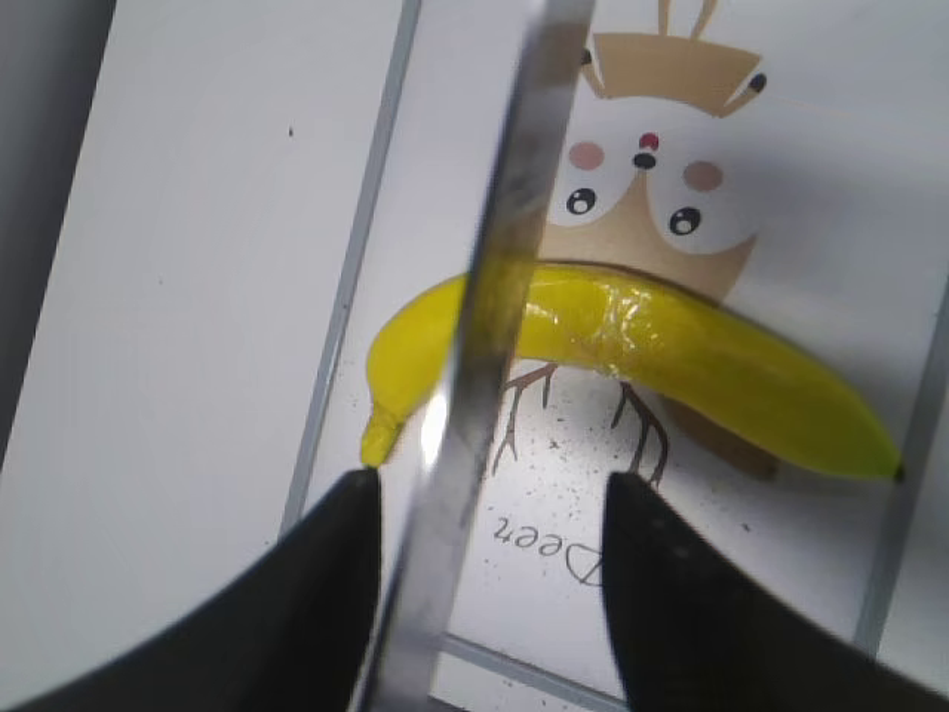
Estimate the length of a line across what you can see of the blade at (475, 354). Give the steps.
Physical size ≈ 2.2 cm
Edge pixels: (452, 349), (508, 362)
Apparent size = sqrt((508 - 452)^2 + (362 - 349)^2) = 57 px
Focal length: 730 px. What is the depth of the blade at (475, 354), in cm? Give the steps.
Depth = focal length * physical size / apparent size = 730 * 2.2 / 57 = 28.2 cm
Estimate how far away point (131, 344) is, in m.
0.340
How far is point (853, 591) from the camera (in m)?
0.250
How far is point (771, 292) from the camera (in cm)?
25.7
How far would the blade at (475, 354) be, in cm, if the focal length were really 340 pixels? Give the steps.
Depth = focal length * physical size / apparent size = 340 * 2.2 / 57 = 13.1 cm
